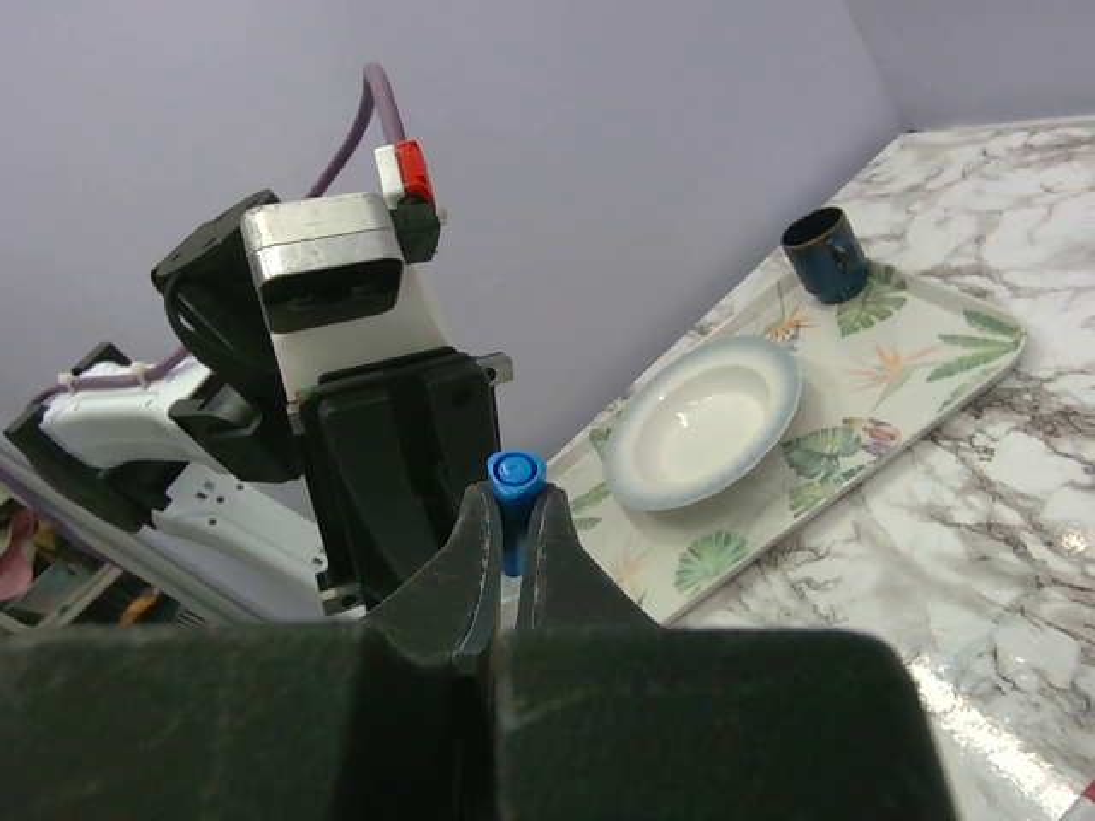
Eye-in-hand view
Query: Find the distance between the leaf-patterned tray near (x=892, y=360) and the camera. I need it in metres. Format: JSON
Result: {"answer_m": 0.578}
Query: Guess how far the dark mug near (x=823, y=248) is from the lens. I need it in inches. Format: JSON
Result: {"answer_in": 25.0}
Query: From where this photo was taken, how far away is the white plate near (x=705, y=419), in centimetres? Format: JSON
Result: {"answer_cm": 66.3}
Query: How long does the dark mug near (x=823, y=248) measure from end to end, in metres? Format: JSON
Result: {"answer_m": 0.095}
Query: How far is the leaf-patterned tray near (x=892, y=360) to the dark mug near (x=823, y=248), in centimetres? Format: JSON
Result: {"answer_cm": 12.9}
